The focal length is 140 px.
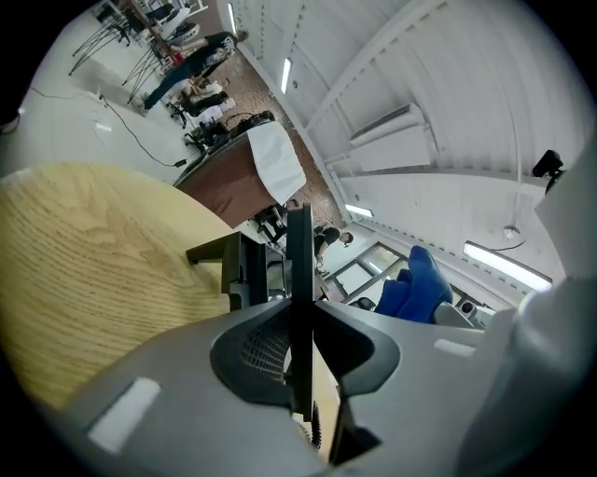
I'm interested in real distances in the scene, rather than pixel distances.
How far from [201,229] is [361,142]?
9.177ft

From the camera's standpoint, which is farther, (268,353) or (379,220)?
(379,220)

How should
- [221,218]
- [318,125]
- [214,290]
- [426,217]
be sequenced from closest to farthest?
1. [214,290]
2. [221,218]
3. [426,217]
4. [318,125]

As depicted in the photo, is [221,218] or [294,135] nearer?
[221,218]

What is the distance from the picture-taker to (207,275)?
18.2 cm

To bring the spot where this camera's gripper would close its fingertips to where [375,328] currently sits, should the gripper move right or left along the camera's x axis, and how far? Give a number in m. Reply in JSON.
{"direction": "right", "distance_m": 0.029}

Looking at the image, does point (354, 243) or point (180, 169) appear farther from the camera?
point (354, 243)

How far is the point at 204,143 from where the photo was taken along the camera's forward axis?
223.0 centimetres

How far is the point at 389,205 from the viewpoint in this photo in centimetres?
293.2

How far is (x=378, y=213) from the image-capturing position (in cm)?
355.0

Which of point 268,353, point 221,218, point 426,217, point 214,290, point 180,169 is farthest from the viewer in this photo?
point 426,217

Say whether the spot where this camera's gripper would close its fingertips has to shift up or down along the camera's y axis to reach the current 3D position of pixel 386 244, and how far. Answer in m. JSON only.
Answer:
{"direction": "down", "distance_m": 0.260}

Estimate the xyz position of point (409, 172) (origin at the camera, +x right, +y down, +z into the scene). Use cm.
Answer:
(173.3, -95.9, 179.4)

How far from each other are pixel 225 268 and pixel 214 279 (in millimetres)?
84

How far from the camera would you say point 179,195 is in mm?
205

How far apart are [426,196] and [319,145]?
11.014 feet

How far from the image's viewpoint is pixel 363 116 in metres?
2.013

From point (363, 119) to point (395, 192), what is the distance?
156.7 centimetres

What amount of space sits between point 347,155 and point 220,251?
3409 mm

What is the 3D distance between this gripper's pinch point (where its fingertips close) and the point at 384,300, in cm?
8.1

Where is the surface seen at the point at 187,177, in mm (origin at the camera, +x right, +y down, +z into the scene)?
(-736, -363, 732)

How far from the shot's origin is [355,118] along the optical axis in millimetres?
2195

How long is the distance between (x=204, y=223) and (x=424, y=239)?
354.7cm

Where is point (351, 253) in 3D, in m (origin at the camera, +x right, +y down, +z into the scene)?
(1.441, 0.589, 3.836)

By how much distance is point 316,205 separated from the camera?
456.4 cm

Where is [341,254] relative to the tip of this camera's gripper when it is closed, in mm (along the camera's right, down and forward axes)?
(1199, 578, 3865)

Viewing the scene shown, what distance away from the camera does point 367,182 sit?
3.129 metres
